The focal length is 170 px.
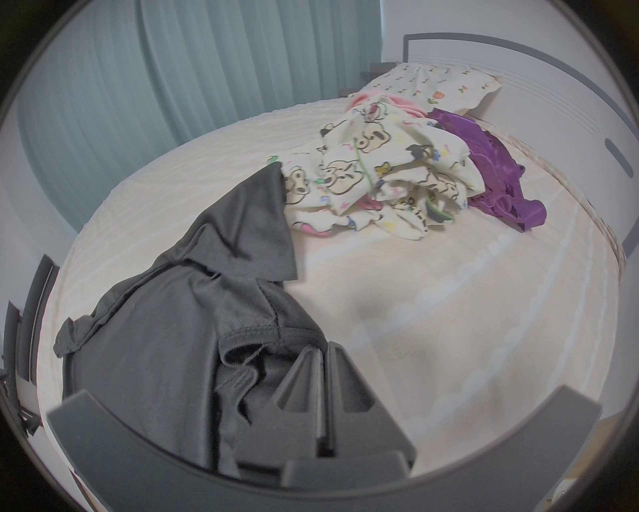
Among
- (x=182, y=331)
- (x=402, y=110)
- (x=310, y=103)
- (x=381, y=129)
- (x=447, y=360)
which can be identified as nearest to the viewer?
(x=447, y=360)

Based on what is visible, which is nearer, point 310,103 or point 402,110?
point 402,110

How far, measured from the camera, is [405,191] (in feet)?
0.480

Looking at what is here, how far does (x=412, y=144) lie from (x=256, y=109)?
1351 mm

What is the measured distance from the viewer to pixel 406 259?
0.486 ft

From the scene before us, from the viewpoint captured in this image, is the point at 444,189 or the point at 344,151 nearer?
the point at 444,189

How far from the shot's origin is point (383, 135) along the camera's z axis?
0.485 ft

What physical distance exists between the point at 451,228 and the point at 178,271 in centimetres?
30.3

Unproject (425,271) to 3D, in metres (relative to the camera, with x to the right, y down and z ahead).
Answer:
(0.094, 0.014, 0.138)

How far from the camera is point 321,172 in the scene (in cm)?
16.1

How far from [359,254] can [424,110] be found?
26.7 cm

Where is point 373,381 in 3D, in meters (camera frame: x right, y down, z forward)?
(0.037, 0.083, 0.097)

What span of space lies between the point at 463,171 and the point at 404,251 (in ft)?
0.342

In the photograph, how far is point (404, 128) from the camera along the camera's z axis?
13.9cm

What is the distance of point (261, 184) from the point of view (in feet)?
0.440

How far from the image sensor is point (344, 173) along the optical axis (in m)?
0.150

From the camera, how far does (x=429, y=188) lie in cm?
13.5

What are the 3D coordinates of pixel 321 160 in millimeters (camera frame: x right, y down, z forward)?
(3, -105, 174)

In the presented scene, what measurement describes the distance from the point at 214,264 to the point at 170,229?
175 mm

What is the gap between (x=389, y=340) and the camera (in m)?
0.112

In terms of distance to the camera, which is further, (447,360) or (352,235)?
(352,235)

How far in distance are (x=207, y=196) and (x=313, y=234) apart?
220 mm

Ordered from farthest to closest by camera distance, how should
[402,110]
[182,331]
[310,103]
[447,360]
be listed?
1. [310,103]
2. [402,110]
3. [182,331]
4. [447,360]
